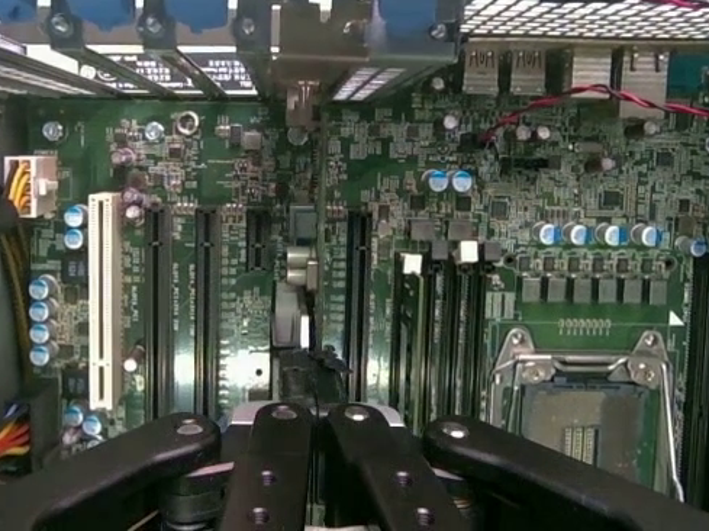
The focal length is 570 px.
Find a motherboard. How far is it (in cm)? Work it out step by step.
Position in the image: (492, 270)
Opposite edges: (32, 248), (691, 296)
Apparent span = sqrt((691 - 32)**2 + (296 - 248)**2) = 661 px
True span ~ 27.3 cm
Distance from the camera = focal length * true span / apparent span = 570 * 27.3 / 661 = 23.5 cm
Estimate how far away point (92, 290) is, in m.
0.226
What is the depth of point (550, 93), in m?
0.212
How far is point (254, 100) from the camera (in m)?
0.231
